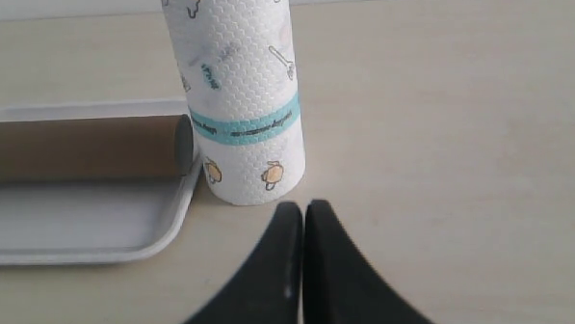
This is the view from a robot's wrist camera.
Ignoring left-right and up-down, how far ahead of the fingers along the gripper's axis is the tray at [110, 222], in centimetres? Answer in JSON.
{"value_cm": 21.0}
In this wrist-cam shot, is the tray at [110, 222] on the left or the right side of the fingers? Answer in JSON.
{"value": "left"}
